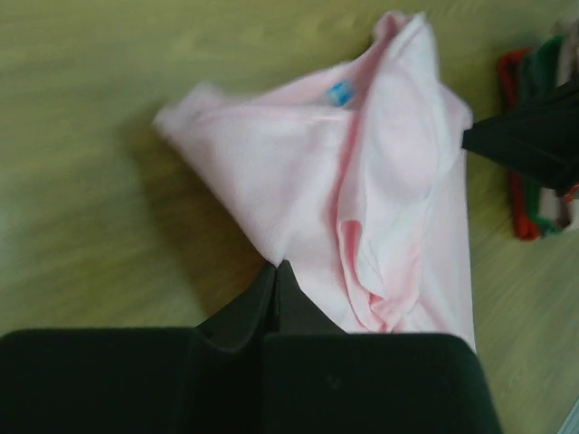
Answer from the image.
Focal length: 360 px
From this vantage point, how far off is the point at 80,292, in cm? Close to 16.8 cm.
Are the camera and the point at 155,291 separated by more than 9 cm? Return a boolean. true
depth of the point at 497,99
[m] 0.371 m, roughly.
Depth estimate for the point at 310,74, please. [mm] Approximately 217 mm.
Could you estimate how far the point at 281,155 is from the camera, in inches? About 7.4 in from the camera.
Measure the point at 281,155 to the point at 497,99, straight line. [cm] 30.3 cm
